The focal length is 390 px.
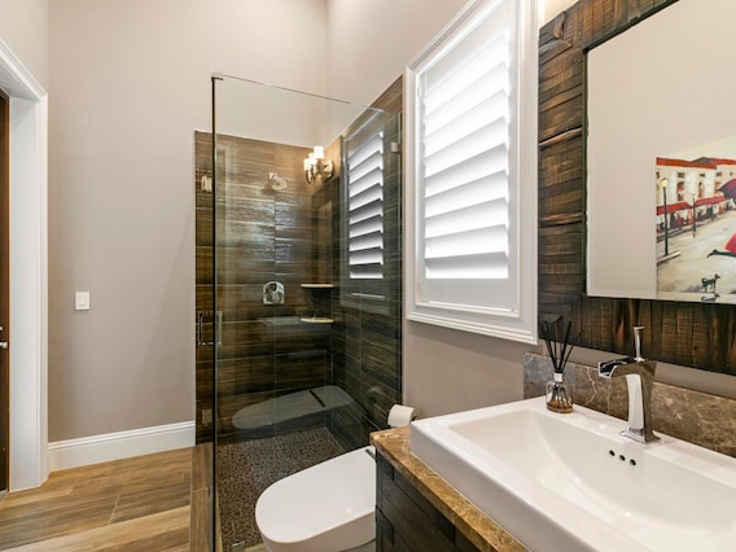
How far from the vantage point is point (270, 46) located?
3.11 m

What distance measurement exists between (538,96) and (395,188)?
954mm

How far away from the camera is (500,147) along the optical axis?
4.46ft

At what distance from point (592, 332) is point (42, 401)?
9.75 feet

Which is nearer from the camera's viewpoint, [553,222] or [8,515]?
[553,222]

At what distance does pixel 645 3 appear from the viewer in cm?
93

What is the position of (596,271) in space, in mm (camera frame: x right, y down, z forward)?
(632, -13, 1049)

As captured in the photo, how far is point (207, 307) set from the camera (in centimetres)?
288

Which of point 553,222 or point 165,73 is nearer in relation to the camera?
point 553,222

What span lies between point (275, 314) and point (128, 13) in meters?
2.37

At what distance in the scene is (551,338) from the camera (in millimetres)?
1148

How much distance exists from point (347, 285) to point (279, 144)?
0.93m

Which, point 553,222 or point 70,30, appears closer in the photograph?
point 553,222

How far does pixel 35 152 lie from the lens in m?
2.34

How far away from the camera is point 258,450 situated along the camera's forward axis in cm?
228

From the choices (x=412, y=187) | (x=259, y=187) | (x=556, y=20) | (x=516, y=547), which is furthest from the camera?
(x=259, y=187)

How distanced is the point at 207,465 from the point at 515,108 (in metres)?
2.78

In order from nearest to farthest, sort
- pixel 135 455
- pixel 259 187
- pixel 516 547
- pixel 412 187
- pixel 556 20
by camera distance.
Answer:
pixel 516 547
pixel 556 20
pixel 412 187
pixel 259 187
pixel 135 455

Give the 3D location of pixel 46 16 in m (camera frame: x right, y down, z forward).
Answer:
(-2.03, -1.64, 2.50)

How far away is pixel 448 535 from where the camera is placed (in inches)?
28.5

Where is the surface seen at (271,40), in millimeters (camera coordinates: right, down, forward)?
(-768, -1881, 3112)

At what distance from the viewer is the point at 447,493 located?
76 cm

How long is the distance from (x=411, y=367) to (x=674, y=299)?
1.26 meters
